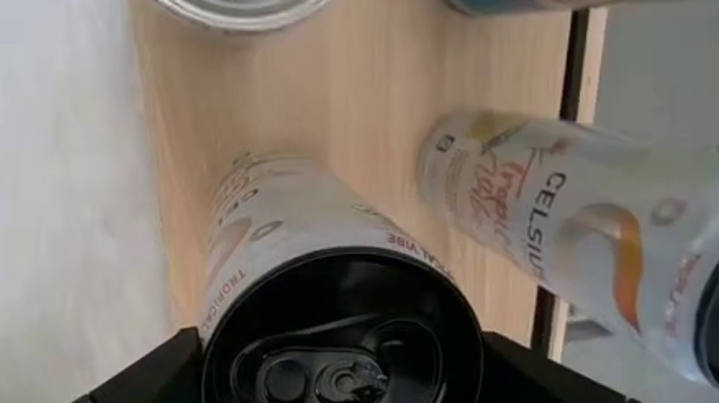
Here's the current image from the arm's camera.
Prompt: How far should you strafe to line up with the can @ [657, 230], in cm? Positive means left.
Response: -7.6

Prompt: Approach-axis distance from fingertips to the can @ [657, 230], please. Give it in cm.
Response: 2.4

